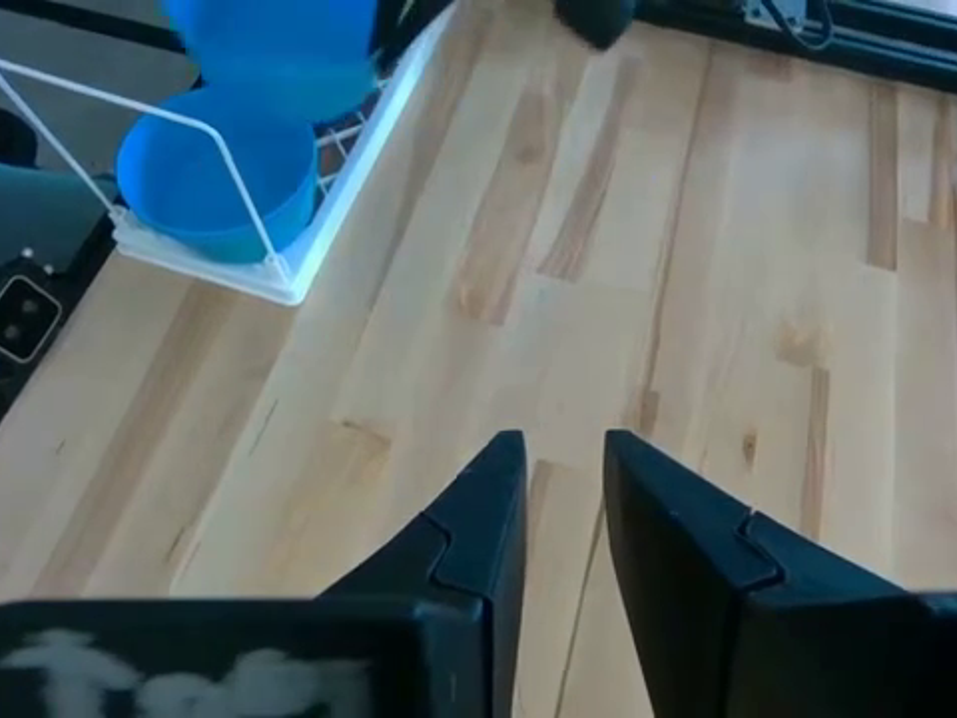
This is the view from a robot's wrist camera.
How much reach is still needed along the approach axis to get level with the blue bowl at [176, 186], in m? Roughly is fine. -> Approximately 0.35 m
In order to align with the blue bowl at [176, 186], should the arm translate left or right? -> Left
